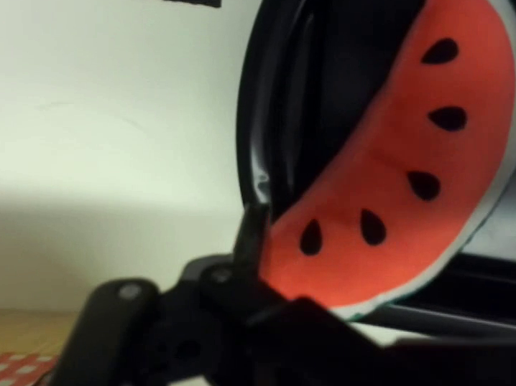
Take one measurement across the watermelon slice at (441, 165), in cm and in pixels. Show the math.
Actual size ≈ 5.1 cm
Opposite edges: (363, 117), (496, 200)
Size in pixels = √((496 − 363)² + (200 − 117)²) = 157 px
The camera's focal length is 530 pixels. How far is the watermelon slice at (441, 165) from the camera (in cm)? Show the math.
Distance = focal length × actual size / size in pixels = 530 × 5.1 / 157 = 17.2 cm
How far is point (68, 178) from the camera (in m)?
0.243
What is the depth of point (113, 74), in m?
0.228
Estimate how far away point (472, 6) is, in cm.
16.2
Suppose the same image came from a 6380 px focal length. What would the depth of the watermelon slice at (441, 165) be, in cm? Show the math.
Distance = focal length × actual size / size in pixels = 6380 × 5.1 / 157 = 207.2 cm
